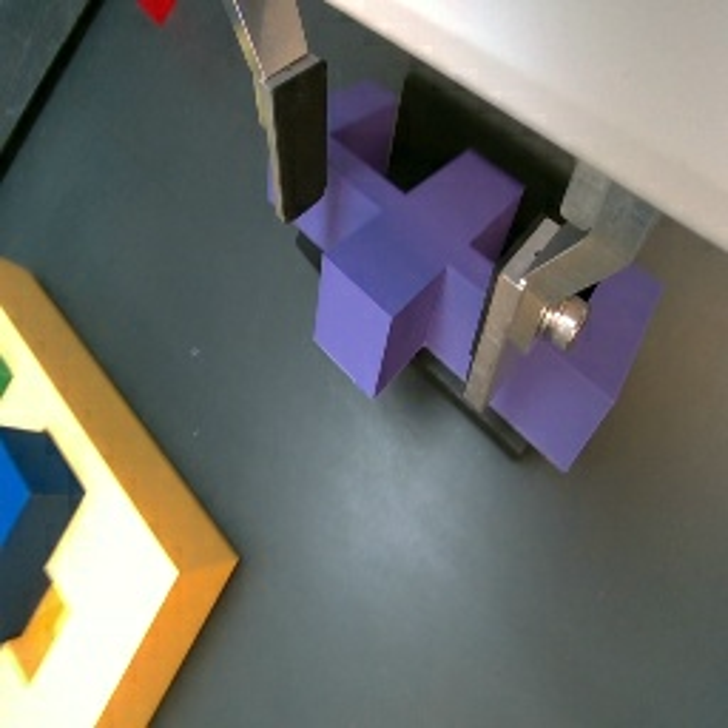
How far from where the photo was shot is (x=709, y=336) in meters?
0.197

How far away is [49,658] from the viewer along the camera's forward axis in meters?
0.202

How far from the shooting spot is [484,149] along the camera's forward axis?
0.204 m

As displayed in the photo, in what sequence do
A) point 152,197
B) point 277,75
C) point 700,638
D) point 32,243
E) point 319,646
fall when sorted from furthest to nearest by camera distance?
point 32,243, point 152,197, point 319,646, point 700,638, point 277,75

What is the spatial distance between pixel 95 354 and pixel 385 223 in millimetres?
226

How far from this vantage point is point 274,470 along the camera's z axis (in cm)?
24.4

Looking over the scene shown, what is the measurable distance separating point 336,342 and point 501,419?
8.2cm

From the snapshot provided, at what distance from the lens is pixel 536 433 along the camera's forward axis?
0.530 feet

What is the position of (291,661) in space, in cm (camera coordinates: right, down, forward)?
(-3.3, 11.2, 22.5)

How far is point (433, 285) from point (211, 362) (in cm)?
15.9

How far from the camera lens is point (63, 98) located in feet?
1.125

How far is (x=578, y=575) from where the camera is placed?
0.643 ft

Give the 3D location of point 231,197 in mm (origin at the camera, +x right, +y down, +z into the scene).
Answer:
(-78, -81, 282)

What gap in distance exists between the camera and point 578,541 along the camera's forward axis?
19.8 cm

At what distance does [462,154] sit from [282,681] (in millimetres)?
215

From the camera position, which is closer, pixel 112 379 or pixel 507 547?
pixel 507 547

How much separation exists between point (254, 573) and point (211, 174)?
18.9cm

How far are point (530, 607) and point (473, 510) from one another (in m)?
0.040

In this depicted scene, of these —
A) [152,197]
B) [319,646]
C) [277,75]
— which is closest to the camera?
[277,75]

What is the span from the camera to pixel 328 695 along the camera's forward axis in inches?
8.56

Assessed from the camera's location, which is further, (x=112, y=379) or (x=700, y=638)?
(x=112, y=379)

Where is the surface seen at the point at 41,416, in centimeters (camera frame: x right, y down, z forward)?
(-16.1, 1.9, 22.6)

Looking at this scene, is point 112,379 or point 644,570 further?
point 112,379
